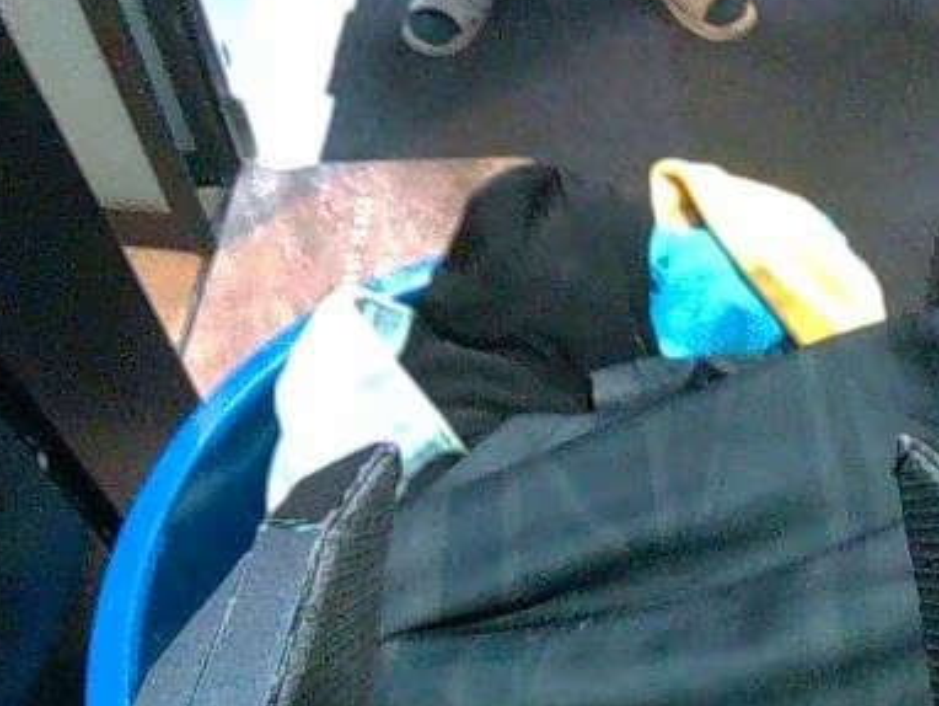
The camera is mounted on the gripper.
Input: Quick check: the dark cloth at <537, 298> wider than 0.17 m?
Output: no
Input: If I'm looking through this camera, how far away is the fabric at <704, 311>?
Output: 0.375 m
